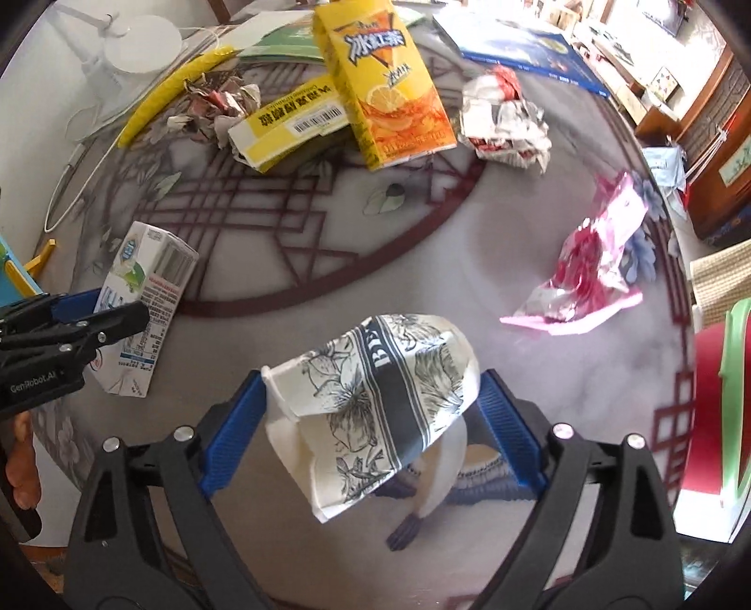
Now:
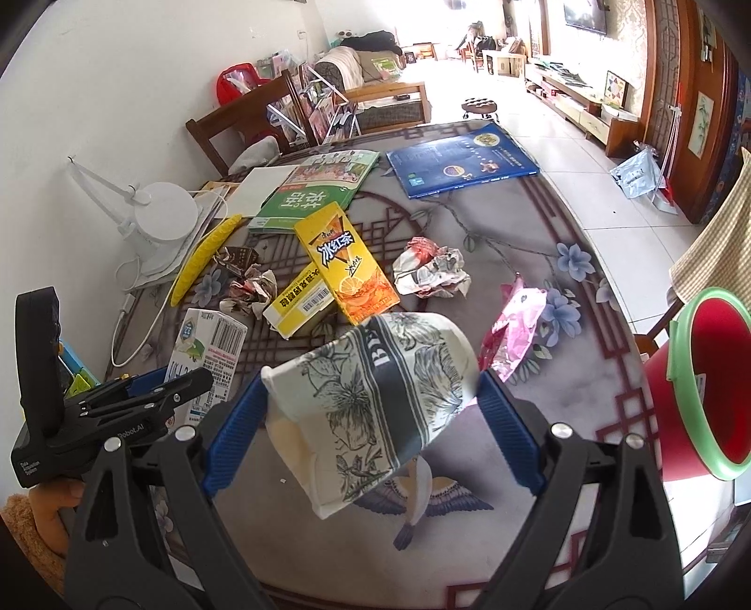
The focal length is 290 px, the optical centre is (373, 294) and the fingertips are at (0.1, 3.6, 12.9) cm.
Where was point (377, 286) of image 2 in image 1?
[427, 113]
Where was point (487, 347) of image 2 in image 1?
[572, 254]
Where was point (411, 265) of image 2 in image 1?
[493, 95]
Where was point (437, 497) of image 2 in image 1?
[467, 477]
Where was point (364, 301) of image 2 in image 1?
[403, 127]
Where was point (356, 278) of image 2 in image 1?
[397, 91]
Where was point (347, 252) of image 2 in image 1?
[392, 54]
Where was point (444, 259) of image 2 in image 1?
[533, 110]
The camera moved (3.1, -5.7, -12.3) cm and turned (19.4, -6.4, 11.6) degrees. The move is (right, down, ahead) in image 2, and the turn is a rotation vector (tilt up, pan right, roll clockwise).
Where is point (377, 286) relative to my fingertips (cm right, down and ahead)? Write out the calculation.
In image 1: (427, 113)
Lens distortion: too large to triangulate
Depth by eye ≈ 30.6 cm
Right of the camera = (x − centre x) × depth ÷ focal length = (377 − 373) × 30.6 ÷ 290 = 0.4 cm
Down from the camera = (y − centre y) × depth ÷ focal length = (286 − 294) × 30.6 ÷ 290 = -0.8 cm
From the fingertips = (right, down, depth) − fingertips = (0.4, -0.8, 30.6) − (0.1, 3.6, 12.9) = (0.3, -4.4, 17.7) cm
Would the fingertips close on that exact spot? no
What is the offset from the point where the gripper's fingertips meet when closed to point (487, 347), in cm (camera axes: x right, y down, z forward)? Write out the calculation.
In image 1: (572, 254)
Lens distortion: too large to triangulate
Depth by eye ≈ 25.9 cm
Right of the camera ≈ 10.9 cm
Down from the camera ≈ 5.1 cm
From the fingertips = (right, down, depth) − fingertips = (10.9, 5.1, 25.9) − (0.1, 3.6, 12.9) = (10.8, 1.5, 13.0) cm
Would the fingertips close on that exact spot? no
